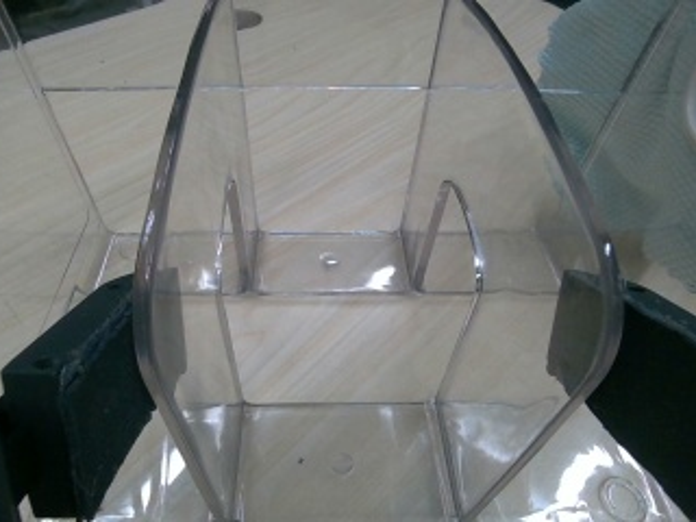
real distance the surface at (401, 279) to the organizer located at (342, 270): 3 centimetres.
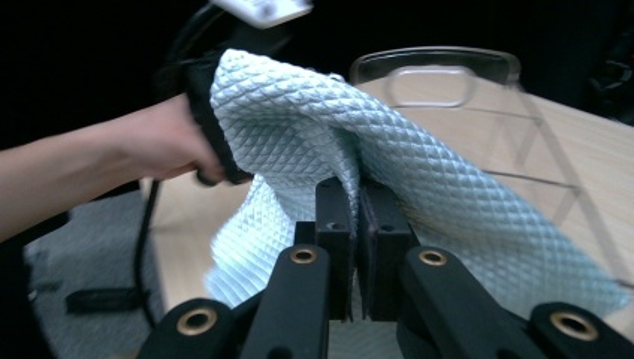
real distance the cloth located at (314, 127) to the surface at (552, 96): 179 centimetres.
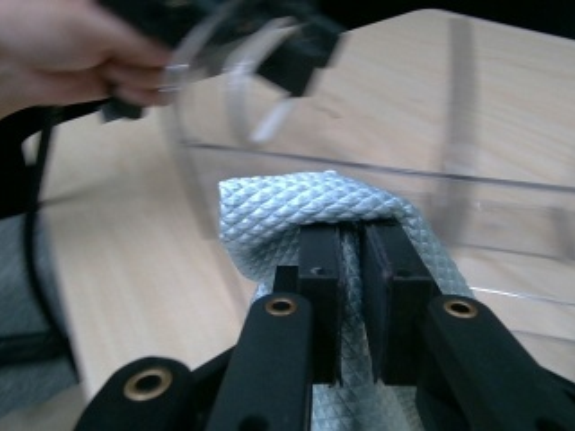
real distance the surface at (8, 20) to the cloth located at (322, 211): 21 centimetres.
